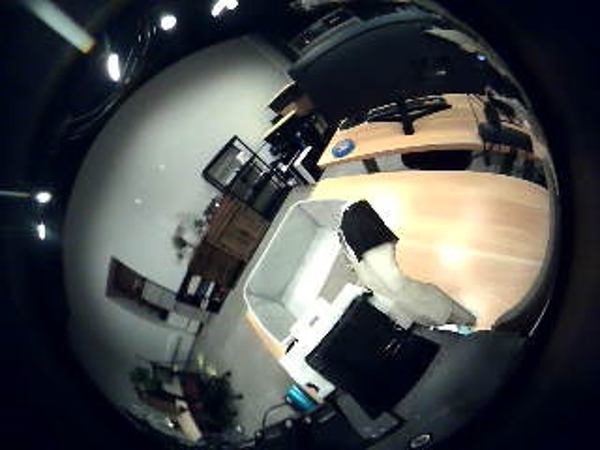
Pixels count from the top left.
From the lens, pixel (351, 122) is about 0.73 m away.
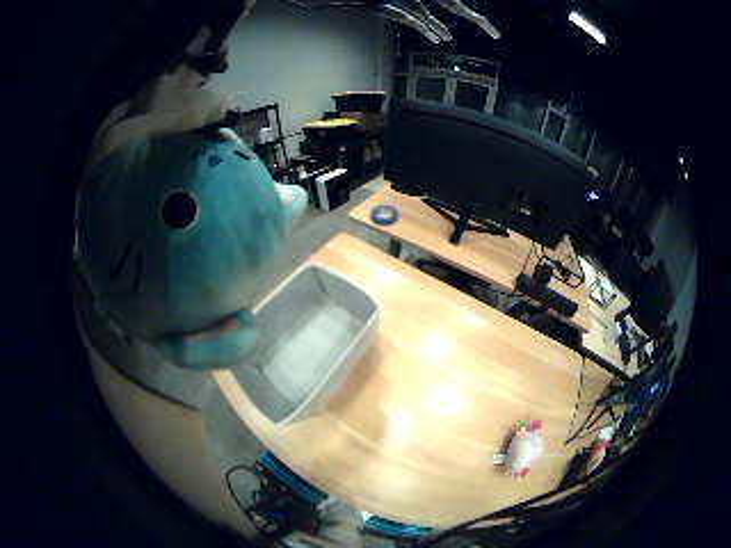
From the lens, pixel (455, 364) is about 0.41 m away.
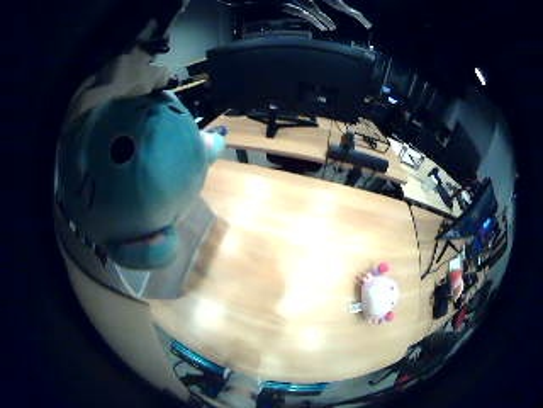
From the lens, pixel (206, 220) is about 0.36 m away.
